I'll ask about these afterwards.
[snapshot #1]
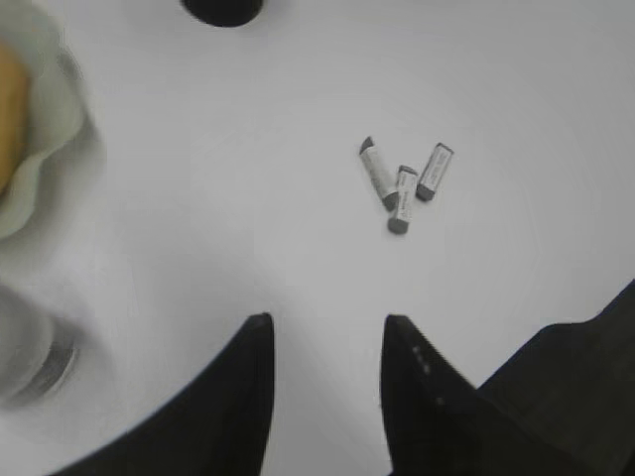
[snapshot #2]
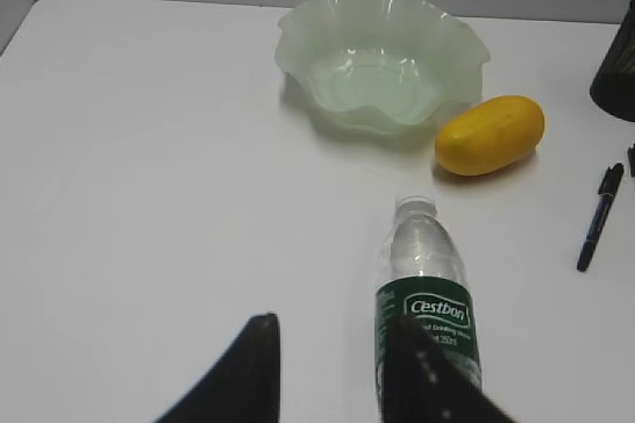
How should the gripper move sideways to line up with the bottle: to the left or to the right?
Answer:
right
